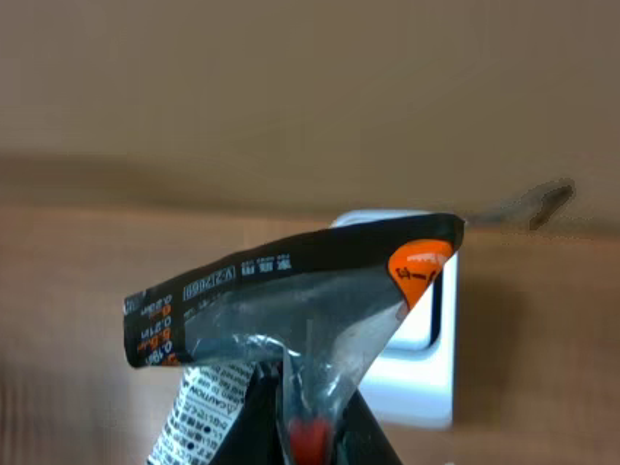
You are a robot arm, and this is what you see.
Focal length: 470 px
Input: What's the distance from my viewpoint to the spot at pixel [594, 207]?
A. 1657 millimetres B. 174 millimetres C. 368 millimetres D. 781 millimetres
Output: C.
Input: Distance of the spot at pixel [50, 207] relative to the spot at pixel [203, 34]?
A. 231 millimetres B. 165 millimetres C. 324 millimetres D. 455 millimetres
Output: C.
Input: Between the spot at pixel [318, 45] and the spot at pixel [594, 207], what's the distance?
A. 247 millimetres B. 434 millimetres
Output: A.
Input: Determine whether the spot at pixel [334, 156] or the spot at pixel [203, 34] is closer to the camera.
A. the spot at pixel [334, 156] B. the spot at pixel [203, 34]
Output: B.
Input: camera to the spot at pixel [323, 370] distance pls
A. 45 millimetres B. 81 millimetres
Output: B.
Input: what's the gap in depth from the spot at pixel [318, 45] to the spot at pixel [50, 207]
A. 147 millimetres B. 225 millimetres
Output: B.
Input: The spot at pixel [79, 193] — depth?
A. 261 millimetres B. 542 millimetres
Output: B.
